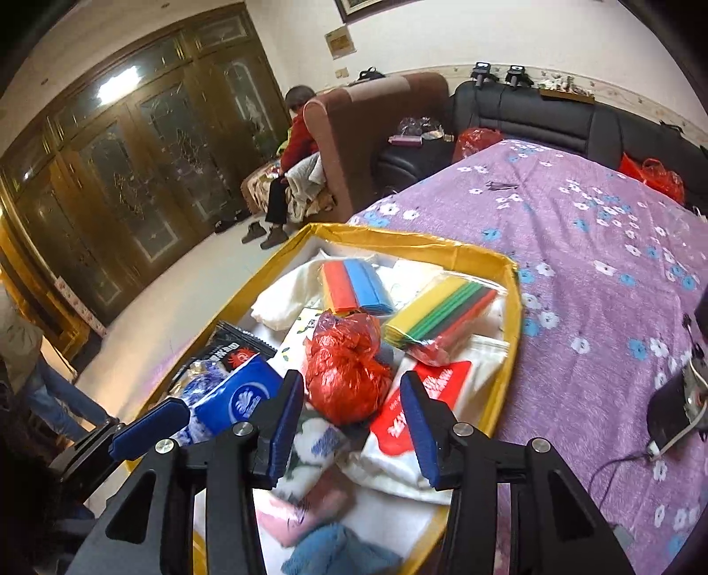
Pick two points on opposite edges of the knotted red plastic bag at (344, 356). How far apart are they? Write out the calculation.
True size ~ 6.4 cm
Edge pixels: (339, 317), (355, 422)
Apparent size = sqrt((355 - 339)**2 + (422 - 317)**2) = 106 px
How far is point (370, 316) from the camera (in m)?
0.169
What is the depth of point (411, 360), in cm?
17.1
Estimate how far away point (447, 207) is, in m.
0.338
